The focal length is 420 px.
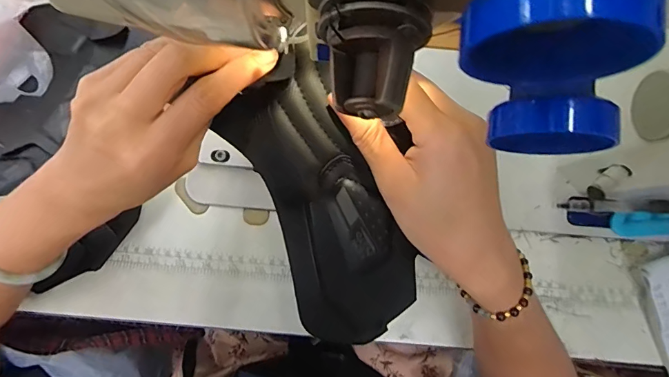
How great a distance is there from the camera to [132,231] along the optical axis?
407 millimetres

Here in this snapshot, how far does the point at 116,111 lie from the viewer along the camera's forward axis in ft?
0.621

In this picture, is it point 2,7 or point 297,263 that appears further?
point 2,7

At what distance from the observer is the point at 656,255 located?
0.403m

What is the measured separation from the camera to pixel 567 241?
0.412m

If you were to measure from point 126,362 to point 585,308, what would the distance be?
0.537 metres

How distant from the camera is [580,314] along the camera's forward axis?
0.396 m

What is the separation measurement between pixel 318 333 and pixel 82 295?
26.3cm

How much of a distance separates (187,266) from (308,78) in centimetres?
25.0

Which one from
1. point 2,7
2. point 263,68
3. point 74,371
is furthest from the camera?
point 74,371

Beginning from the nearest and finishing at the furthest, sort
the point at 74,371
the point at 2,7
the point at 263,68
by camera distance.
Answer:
the point at 263,68, the point at 2,7, the point at 74,371

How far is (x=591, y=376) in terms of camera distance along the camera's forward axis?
42.4 cm

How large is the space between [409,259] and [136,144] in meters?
0.157

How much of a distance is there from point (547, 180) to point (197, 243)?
351 millimetres

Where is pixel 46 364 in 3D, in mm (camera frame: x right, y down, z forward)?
(-367, 224, 535)

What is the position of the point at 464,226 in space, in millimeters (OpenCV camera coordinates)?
(64, 18, 205)

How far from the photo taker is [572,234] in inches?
16.37

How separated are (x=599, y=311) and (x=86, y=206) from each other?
42.9 cm

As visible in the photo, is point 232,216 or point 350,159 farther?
point 232,216

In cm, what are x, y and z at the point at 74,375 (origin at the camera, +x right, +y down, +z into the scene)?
(-32.1, 23.1, 51.8)

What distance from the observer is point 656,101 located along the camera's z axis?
27.6 centimetres

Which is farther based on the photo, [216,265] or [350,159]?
[216,265]

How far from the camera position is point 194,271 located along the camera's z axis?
1.309 ft
